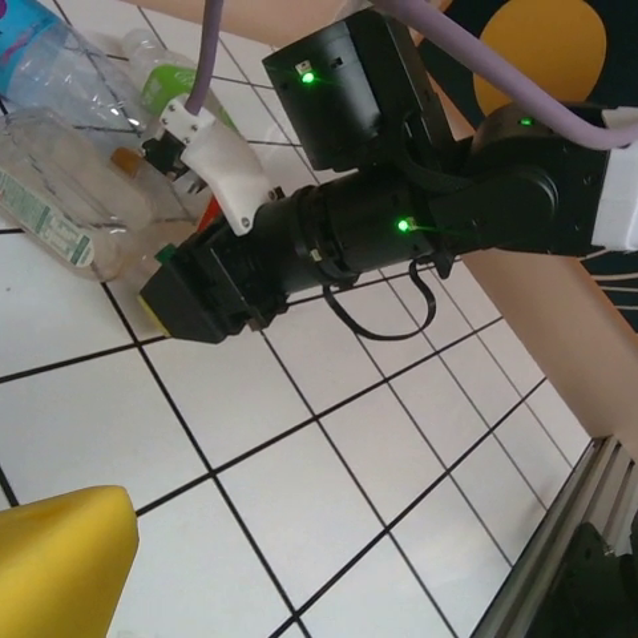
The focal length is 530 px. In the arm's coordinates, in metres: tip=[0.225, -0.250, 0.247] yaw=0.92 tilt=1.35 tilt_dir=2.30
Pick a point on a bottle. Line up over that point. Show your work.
Bottle: pixel (23, 52)
Spot straight below the gripper: below the image
Error right in the image ≈ -0.183 m
Error up in the image ≈ 0.337 m
Image right, in the arm's axes = (cos(yaw), sin(yaw)) = (cos(0.92), sin(0.92)) = (0.606, 0.796)
Image up, in the arm's axes = (-sin(yaw), cos(yaw)) = (-0.796, 0.606)
Move = error right · image right + error up · image up = -0.183 · (0.606, 0.796) + 0.337 · (-0.796, 0.606) = (-0.379, 0.059) m
Goal = tip + move = (0.225, -0.250) + (-0.379, 0.059) = (-0.154, -0.191) m
Distance to move = √((-0.379)² + 0.059²) = 0.384 m
Lined up before moving (within 0.02 m)? 0.384 ≥ 0.02, so no
